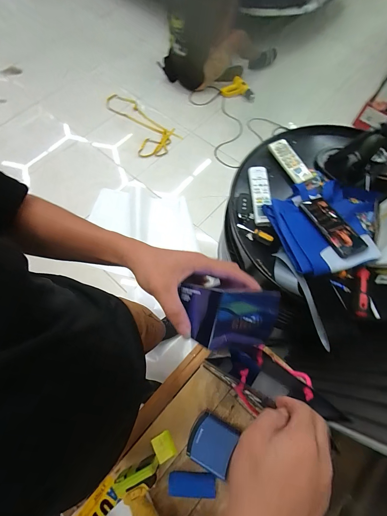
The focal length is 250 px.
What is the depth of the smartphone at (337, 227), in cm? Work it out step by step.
Opposite edges: (306, 200), (357, 254)
Actual size parallel to the image plane ~ 17.1 cm
Size in pixels = sqrt((357 - 306)**2 + (254 - 200)**2) = 74 px
Depth = focal length * actual size / size in pixels = 250 * 17.1 / 74 = 57.8 cm
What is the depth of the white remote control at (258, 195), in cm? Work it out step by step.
Opposite edges: (256, 166), (265, 225)
Actual size parallel to the image plane ~ 15.6 cm
Size in pixels = sqrt((265 - 256)**2 + (225 - 166)**2) = 60 px
Depth = focal length * actual size / size in pixels = 250 * 15.6 / 60 = 65.0 cm
